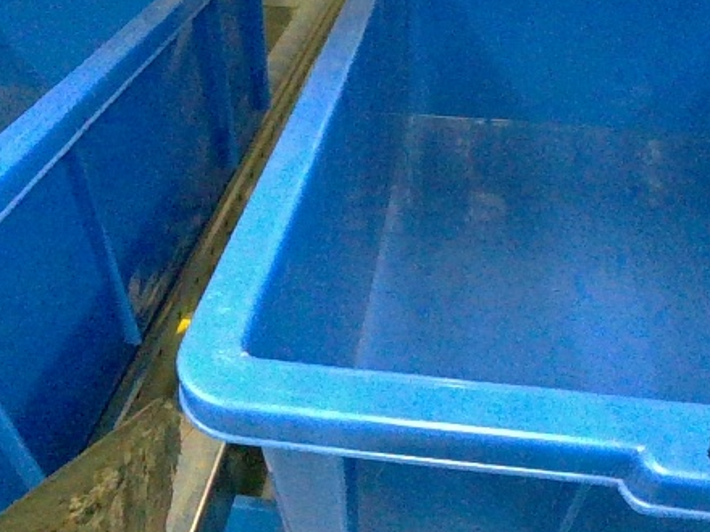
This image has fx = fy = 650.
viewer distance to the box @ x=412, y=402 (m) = 0.15
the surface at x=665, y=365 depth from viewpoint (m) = 0.39
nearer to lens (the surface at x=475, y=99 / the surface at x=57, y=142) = surface at x=57, y=142
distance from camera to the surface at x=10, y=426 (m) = 0.25
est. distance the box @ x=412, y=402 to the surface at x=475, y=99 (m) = 0.50
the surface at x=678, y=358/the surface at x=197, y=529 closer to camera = surface at x=197, y=529
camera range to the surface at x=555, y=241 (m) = 0.49
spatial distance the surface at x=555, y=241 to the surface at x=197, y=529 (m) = 0.33
